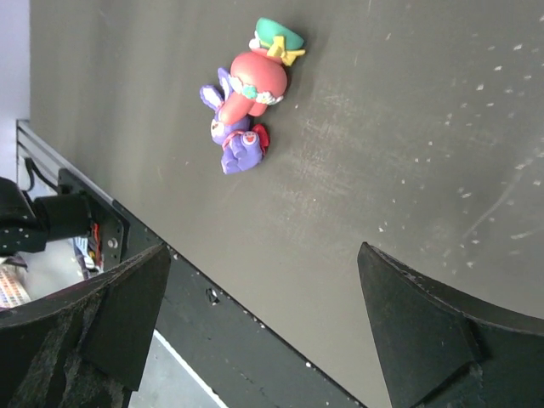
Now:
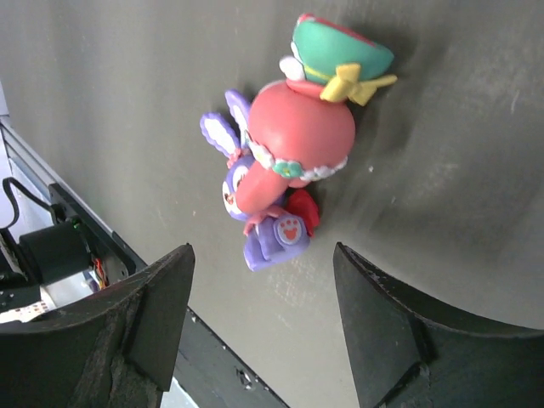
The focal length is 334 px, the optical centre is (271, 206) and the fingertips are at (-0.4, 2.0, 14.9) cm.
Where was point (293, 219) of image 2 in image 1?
[252, 133]
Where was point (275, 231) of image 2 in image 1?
[241, 139]
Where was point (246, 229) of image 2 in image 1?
[224, 145]
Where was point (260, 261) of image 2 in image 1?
[231, 161]
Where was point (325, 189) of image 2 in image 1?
[272, 124]
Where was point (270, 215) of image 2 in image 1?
[239, 133]
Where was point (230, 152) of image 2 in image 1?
[218, 105]
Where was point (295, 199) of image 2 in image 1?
[255, 129]
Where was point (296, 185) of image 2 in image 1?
[255, 113]
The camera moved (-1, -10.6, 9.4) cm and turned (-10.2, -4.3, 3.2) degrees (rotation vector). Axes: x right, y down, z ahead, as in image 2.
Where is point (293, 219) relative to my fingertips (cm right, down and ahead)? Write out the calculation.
Match in image 1: (252, 133)
Lens distortion: small
Corrected for the turn = (252, 133) rotated by (10.2, 4.3, -3.2) degrees = (271, 68)
Disparity in y = 68 - 219 = -151 px
Pixels from centre = 68 - 206 = -138 px
Depth = (focal length * move down - pixels from centre * move ahead) / disparity = (334 * (-10.6) - (-138) * 9.4) / (-151) = (-3540.4 - (-1297.2)) / (-151) = -2243.2 / (-151) = 14.9 cm
Right of the camera = (x - centre x) * depth / focal length = (293 - 271) * 14.9 / 334 = 1.0 cm
Down from the camera = (y - centre y) * depth / focal length = (219 - 206) * 14.9 / 334 = 0.6 cm
From the fingertips = (right, down, depth) - fingertips = (1.0, 0.6, 14.9) - (-0.4, 2.0, 14.9) = (1.4, -1.4, 0.0) cm
If I closed now, would that point be between the fingertips? maybe
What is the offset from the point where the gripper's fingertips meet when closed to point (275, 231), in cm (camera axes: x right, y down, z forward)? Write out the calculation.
Match in image 1: (241, 139)
Lens distortion: small
Corrected for the turn = (241, 139) rotated by (10.2, 4.3, -3.2) degrees = (260, 76)
Disparity in y = 76 - 231 = -155 px
Pixels from centre = 76 - 206 = -130 px
Depth = (focal length * move down - pixels from centre * move ahead) / disparity = (334 * (-10.6) - (-130) * 9.4) / (-155) = (-3540.4 - (-1222)) / (-155) = -2318.4 / (-155) = 15.0 cm
Right of the camera = (x - centre x) * depth / focal length = (275 - 271) * 15.0 / 334 = 0.2 cm
Down from the camera = (y - centre y) * depth / focal length = (231 - 206) * 15.0 / 334 = 1.1 cm
From the fingertips = (right, down, depth) - fingertips = (0.2, 1.1, 15.0) - (-0.4, 2.0, 14.9) = (0.6, -0.9, 0.1) cm
If I closed now, would that point be between the fingertips? maybe
